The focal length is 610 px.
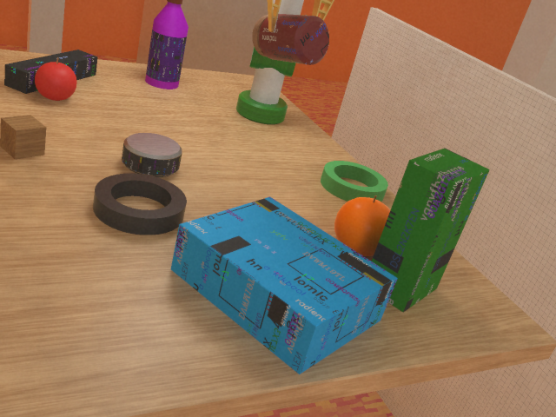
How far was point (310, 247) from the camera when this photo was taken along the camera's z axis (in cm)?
68.7

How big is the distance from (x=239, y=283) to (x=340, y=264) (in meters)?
0.119

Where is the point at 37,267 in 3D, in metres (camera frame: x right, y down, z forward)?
(-0.253, 0.062, 0.640)

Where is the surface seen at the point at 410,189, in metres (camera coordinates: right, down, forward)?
(0.149, -0.021, 0.685)

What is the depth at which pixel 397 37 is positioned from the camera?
4.619 feet

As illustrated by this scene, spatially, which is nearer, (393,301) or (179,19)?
(393,301)

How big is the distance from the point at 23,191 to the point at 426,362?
1.719ft

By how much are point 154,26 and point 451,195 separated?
74.8 cm

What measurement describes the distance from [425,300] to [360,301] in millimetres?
177

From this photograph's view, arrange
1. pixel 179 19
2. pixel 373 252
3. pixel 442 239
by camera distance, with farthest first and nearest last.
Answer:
pixel 179 19
pixel 373 252
pixel 442 239

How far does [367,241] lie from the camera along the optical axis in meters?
0.781

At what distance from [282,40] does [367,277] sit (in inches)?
12.84

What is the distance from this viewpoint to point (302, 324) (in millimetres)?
574

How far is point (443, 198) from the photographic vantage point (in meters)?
0.661

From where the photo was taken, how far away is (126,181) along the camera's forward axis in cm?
79.8

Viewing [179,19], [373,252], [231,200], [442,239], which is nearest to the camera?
[442,239]

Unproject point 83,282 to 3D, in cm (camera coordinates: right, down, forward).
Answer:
(-20.3, 7.8, 63.6)

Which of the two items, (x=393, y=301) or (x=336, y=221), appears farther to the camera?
(x=336, y=221)

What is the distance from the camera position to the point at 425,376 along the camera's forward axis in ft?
2.186

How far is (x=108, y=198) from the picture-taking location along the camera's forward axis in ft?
2.456

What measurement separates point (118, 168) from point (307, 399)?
0.450 metres

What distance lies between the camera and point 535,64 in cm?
226.8

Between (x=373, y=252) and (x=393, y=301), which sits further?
(x=373, y=252)
